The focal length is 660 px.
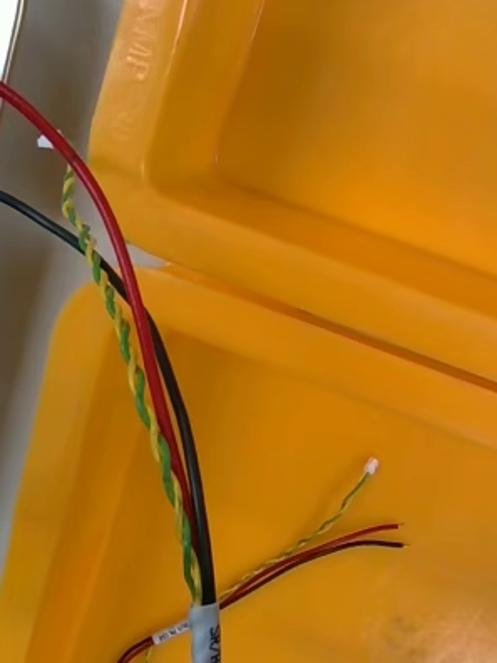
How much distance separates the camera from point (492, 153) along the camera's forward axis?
0.721 feet

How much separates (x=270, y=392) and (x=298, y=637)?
0.110m

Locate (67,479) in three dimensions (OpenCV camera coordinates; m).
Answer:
(-0.055, 0.045, 0.197)

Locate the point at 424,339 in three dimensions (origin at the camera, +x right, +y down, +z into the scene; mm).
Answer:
(45, 2, 172)

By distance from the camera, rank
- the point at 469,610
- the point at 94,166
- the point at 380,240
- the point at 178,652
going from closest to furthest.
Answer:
the point at 94,166, the point at 380,240, the point at 469,610, the point at 178,652

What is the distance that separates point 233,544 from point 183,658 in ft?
0.216

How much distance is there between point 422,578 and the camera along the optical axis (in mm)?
257

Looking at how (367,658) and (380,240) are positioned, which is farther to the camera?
(367,658)

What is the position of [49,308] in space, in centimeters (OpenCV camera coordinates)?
(-7.9, -0.9, 25.9)

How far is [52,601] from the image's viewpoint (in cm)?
23.1

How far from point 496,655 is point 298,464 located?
0.114 metres

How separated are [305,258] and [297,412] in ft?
0.301

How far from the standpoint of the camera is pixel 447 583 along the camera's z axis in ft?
0.840

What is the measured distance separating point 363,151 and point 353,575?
16.1 cm

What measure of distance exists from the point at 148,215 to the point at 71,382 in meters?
0.053

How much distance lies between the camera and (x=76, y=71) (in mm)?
236

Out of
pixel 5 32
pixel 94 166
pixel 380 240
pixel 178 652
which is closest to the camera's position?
pixel 94 166

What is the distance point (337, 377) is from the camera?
178 mm

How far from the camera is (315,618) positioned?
0.880ft

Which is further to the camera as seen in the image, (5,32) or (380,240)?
(380,240)

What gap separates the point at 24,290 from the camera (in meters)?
0.259

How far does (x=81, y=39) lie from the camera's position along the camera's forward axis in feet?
0.766

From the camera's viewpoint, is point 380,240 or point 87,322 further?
point 380,240
